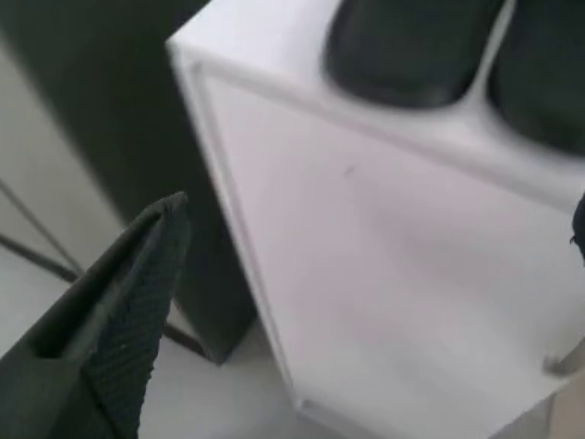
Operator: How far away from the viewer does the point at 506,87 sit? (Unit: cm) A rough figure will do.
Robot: Roughly 24 cm.
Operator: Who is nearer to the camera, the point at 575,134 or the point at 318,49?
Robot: The point at 575,134.
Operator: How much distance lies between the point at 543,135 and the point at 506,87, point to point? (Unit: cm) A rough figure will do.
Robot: Roughly 3 cm.
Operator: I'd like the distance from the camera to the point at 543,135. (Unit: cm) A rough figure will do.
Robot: Roughly 23 cm.
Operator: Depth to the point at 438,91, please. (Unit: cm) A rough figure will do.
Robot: Roughly 25 cm.
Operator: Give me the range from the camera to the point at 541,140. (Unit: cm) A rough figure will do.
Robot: Roughly 23 cm.
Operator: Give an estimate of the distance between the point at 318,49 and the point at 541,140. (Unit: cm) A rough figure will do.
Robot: Roughly 14 cm.
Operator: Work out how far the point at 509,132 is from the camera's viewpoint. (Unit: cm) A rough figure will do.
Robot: Roughly 24 cm.
